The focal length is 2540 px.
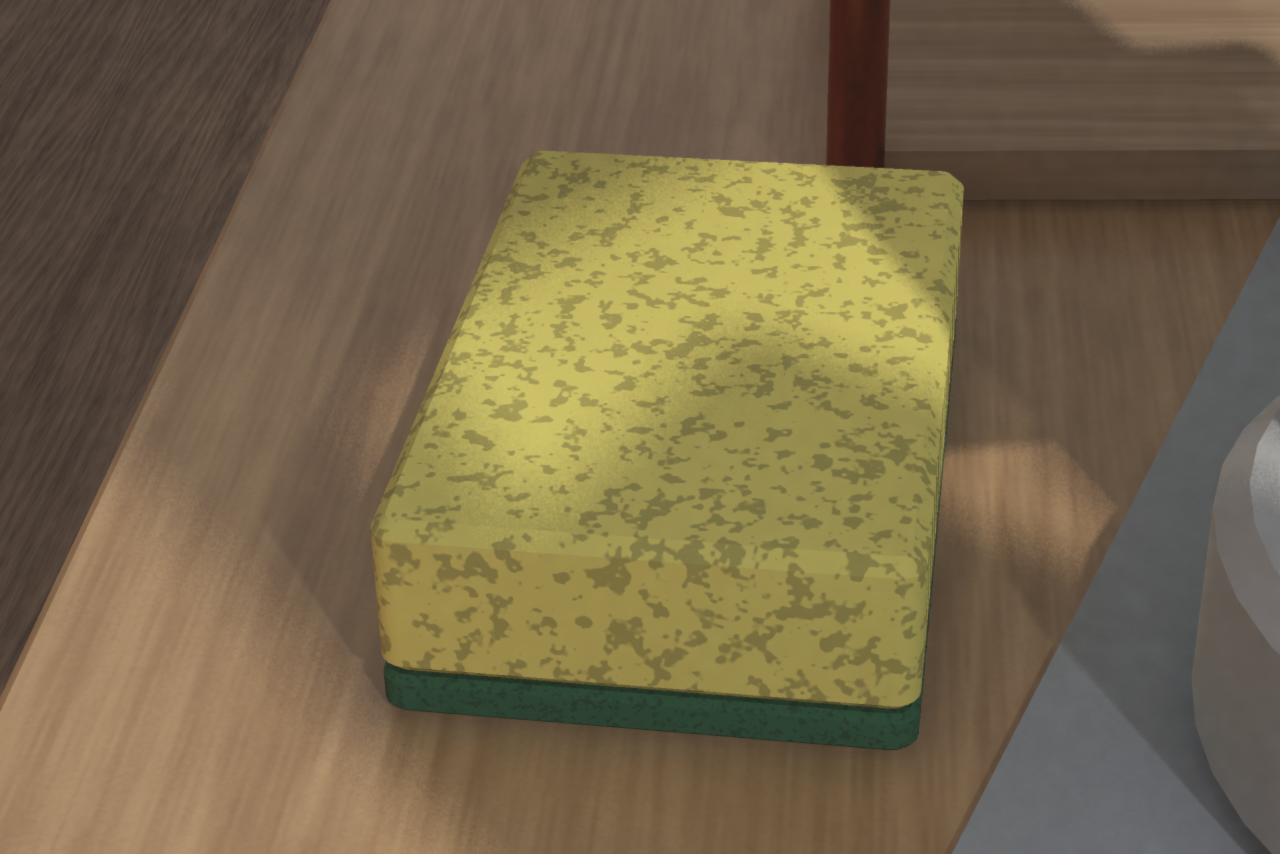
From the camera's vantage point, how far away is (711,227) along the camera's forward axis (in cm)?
38.3

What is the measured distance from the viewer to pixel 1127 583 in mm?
354

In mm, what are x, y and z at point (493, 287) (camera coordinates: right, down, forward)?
(-21, -20, 369)

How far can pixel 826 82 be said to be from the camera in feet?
1.627

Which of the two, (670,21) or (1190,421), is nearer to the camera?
(1190,421)

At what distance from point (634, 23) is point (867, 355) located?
188 millimetres

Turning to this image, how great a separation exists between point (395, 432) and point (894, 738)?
105mm

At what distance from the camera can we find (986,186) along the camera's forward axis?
0.450 metres

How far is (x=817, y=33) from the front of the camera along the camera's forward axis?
1.692ft

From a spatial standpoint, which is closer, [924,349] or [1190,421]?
[924,349]

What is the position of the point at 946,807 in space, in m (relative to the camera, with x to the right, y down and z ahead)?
(0.038, 0.047, 0.317)

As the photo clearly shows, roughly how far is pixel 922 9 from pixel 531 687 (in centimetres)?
21.6

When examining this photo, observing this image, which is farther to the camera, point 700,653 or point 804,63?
point 804,63

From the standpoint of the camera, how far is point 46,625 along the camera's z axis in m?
0.352

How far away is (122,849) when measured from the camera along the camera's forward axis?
1.027 ft

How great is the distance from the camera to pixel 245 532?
370mm

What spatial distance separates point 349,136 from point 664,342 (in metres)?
0.144

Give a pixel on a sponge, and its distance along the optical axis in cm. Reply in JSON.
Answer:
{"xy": [683, 455], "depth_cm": 33.1}
